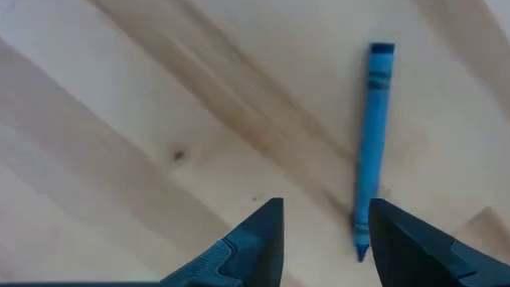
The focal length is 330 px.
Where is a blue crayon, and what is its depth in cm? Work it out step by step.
Position in the image: (370, 144)
Endpoints: (359, 261), (382, 43)
Size in the image = sqrt((382 - 359)^2 + (261 - 43)^2) = 219 px
True size: about 9.4 cm
Distance = focal length * true size / size in the image = 330 * 9.4 / 219 = 14.2 cm
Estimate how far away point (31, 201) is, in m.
0.137
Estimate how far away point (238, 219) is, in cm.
14.2
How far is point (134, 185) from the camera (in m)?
0.135
